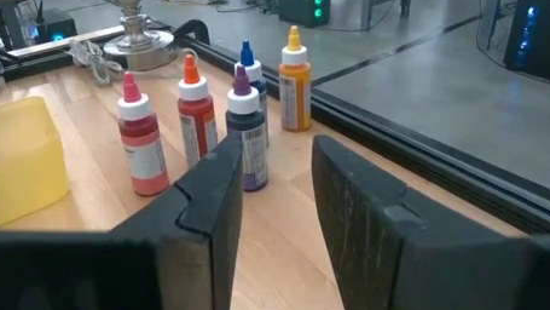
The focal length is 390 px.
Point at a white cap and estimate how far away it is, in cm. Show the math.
Position in the image: (133, 110)
Edge pixels: (120, 110), (148, 105)
Span in the image = √((148 − 120)² + (110 − 105)²) = 28 px
Real span ≈ 2.4 cm
Depth = focal length × real span / span in the image = 390 × 2.4 / 28 = 33.4 cm
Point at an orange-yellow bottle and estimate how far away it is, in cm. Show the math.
Position in the image: (294, 67)
Edge pixels: (293, 27), (297, 131)
Span in the image = √((297 − 293)² + (131 − 27)²) = 104 px
Real span ≈ 12.1 cm
Depth = focal length × real span / span in the image = 390 × 12.1 / 104 = 45.4 cm
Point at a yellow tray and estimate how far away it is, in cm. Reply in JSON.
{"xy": [10, 181], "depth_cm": 34.1}
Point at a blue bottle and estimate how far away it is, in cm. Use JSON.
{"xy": [245, 53], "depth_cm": 39.8}
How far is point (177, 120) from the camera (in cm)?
50.4
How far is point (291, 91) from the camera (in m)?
0.44
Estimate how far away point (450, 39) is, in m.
3.52
